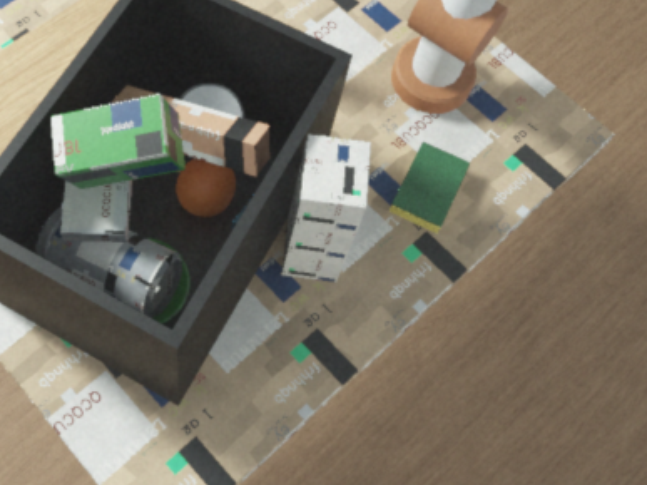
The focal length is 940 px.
(1) I'm trying to tell which is farther from the camera, the box located at (326, 206) or the sponge located at (430, 186).
Solution: The sponge lies farther out.
(2) So is point (390, 116) further from the camera than 0.6 m, would you say?
Solution: Yes
(3) camera distance: point (554, 213) less than point (330, 82)?
Solution: No
(4) What's the distance to point (166, 296) from the camera position (m)?
Solution: Estimated at 1.048 m.
(5) How far does point (191, 270) lie from the point of view of this shot (m)?
Solution: 1.136 m from the camera.
(6) Checking: how far is point (168, 253) from my camera right now (m)?
Solution: About 1.024 m.
(7) Estimate the distance from the camera to point (524, 233). [m]
Solution: It's 2.271 m away.
(8) Distance between the sponge located at (430, 186) and the box located at (326, 206) please
[m]
Solution: It comes to 0.264 m.
